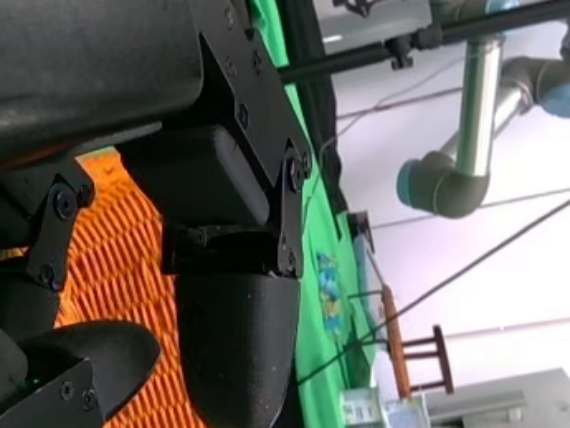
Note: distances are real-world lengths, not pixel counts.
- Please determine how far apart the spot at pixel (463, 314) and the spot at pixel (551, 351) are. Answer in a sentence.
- I get 0.29 meters.
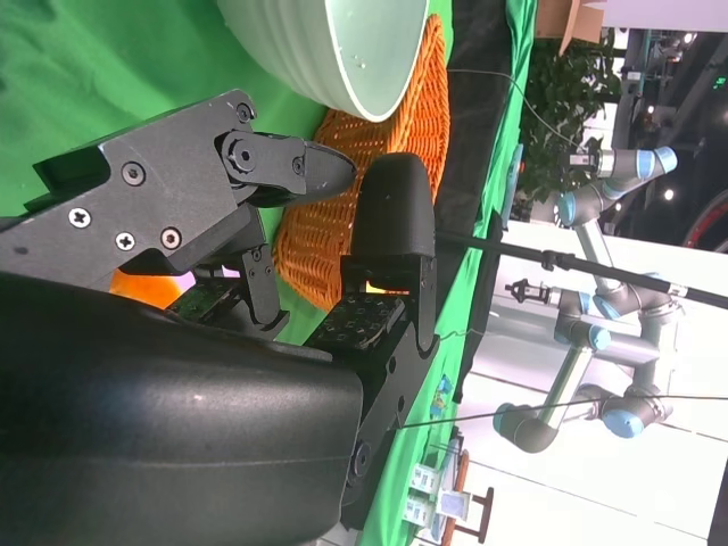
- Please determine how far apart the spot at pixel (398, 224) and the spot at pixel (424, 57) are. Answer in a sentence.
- I get 0.29 meters.
